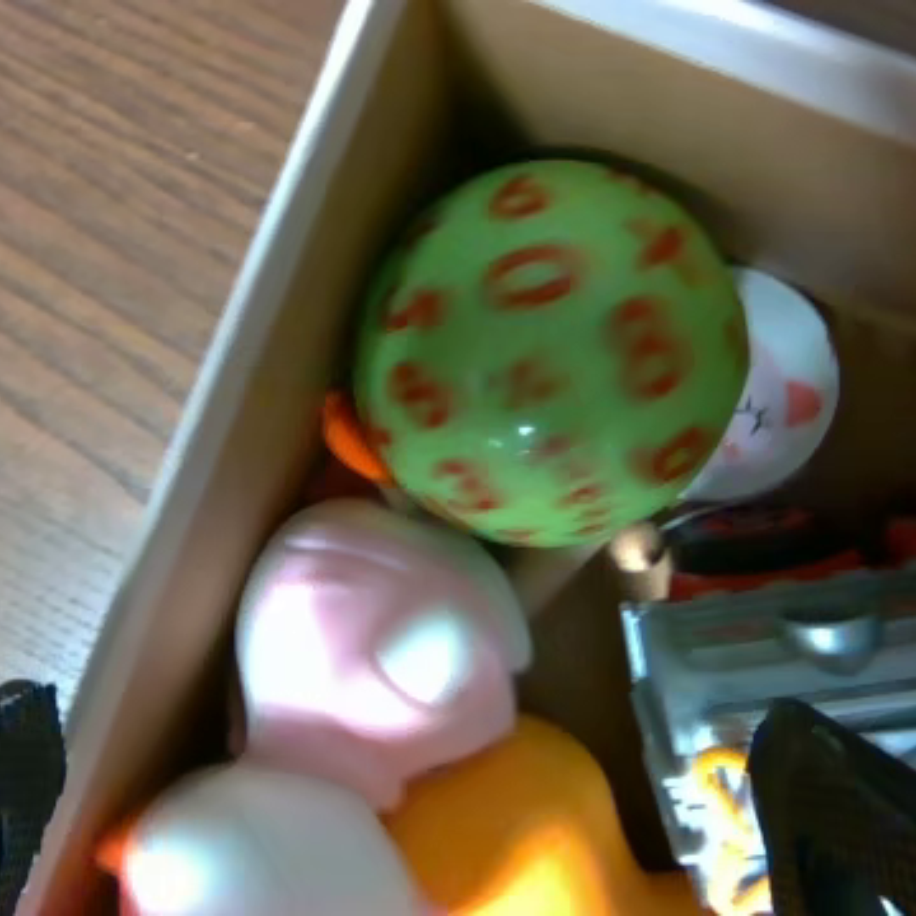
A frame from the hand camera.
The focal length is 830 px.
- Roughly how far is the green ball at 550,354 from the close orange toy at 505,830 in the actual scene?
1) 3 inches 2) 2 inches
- 1
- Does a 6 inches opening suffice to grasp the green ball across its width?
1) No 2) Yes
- 2
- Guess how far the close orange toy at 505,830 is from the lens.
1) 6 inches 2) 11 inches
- 1
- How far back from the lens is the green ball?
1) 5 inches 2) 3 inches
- 1
